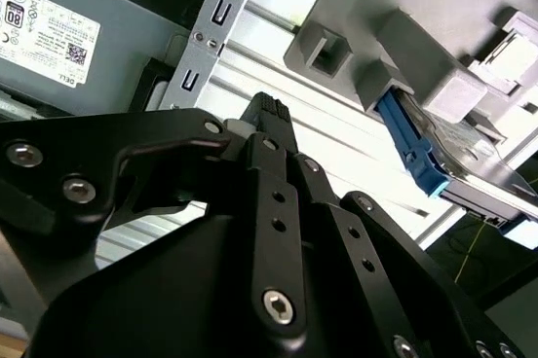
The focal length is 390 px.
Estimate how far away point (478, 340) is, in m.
0.081
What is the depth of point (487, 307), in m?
1.775
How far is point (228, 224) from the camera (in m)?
0.089
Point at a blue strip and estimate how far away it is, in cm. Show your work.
Location: (413, 147)
Opposite edges: (399, 151), (423, 138)
Size in the image = √((423 - 399)² + (151 - 138)²) = 27 px
True size ≈ 1.9 cm
Distance = focal length × true size / size in the image = 390 × 1.9 / 27 = 27.4 cm
